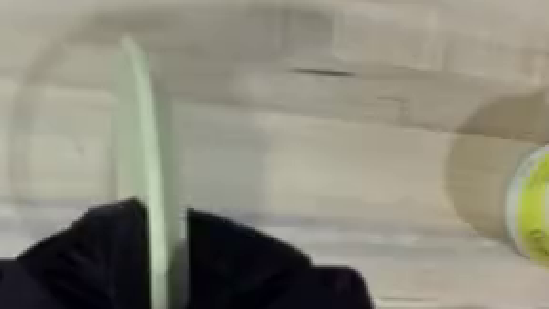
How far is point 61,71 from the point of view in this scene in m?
0.478

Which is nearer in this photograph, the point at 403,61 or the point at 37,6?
the point at 37,6

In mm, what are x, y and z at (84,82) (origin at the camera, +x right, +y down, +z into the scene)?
(-135, -51, 484)

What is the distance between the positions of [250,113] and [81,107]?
4.97 inches

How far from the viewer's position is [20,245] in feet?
1.584

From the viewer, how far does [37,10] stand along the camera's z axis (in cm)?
46.8

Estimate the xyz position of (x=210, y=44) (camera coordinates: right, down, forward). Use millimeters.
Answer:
(-47, -80, 510)

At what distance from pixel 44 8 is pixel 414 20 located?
0.277 meters

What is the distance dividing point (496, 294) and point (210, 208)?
0.258 m

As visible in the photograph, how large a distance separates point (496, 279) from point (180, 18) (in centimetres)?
33.9

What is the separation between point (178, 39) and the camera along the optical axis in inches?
19.78

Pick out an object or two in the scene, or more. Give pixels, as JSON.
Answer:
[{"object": "cream plate", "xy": [143, 178]}]

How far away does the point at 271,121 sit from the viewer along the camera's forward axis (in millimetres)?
532

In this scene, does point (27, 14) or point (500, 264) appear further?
point (500, 264)

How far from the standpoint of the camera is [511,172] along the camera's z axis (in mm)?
602

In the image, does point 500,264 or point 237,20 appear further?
point 500,264

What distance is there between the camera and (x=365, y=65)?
551 mm

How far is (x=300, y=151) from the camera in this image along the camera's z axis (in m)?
0.543
